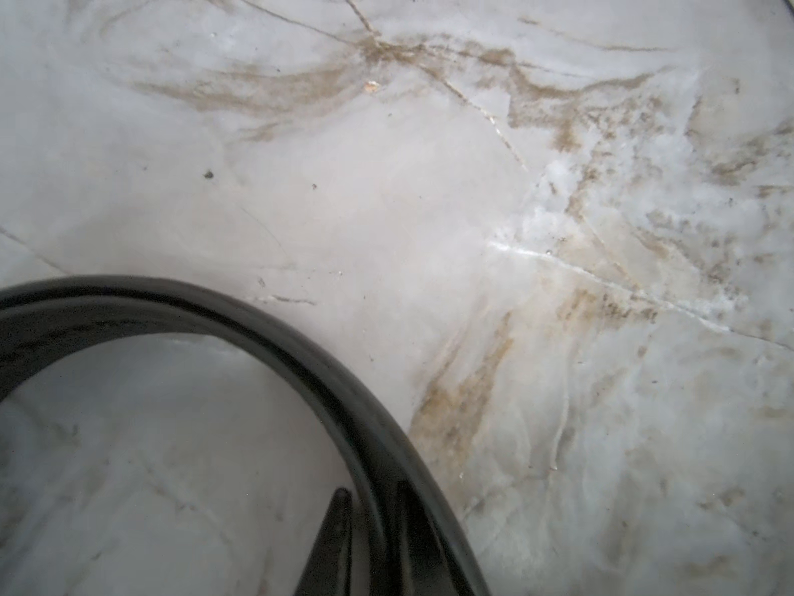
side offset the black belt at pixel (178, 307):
5.0 cm left
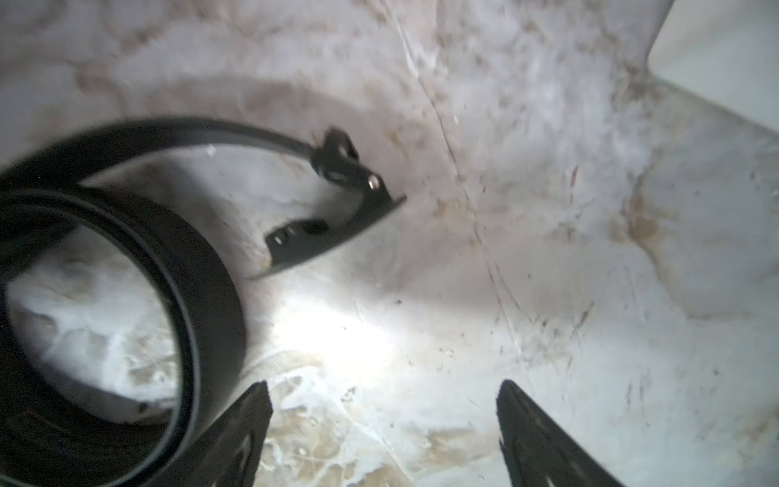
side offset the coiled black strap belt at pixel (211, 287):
8.0 cm left
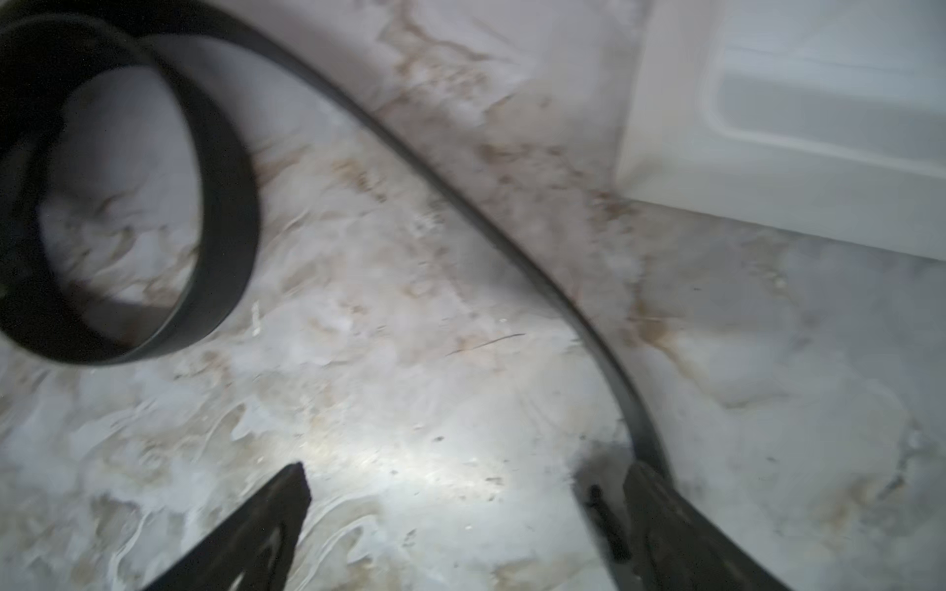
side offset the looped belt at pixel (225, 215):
11.9 cm left
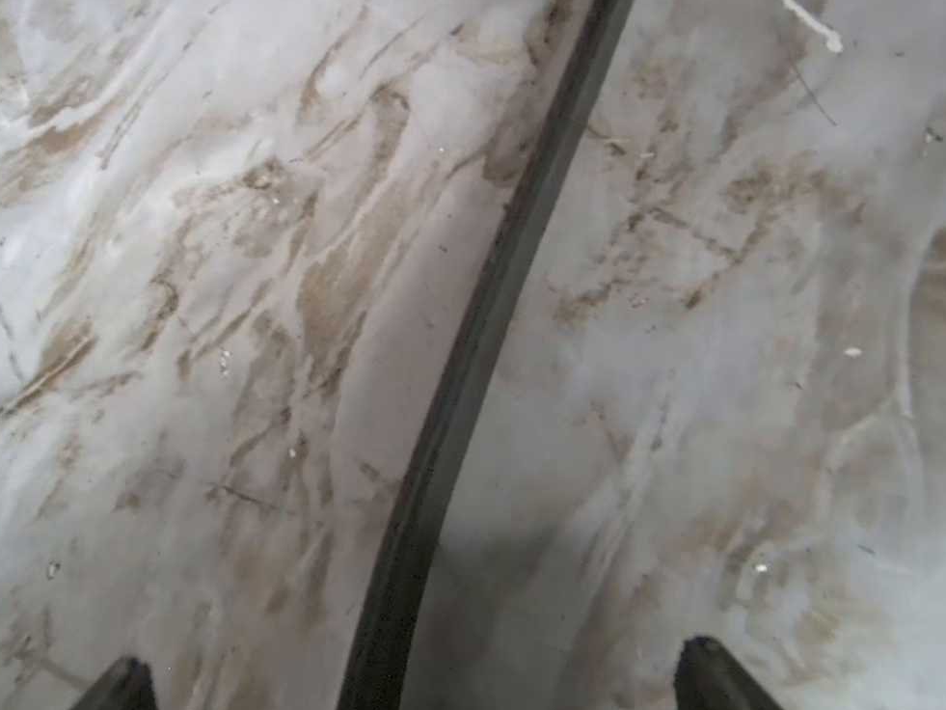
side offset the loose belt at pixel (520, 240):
2.7 cm right
